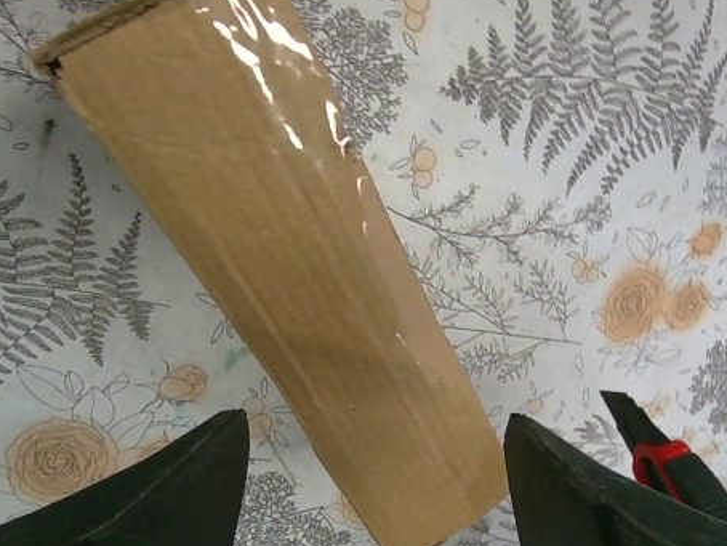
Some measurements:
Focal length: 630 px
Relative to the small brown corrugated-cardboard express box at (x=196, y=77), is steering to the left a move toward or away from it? toward
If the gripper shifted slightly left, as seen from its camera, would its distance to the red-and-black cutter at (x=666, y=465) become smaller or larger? larger
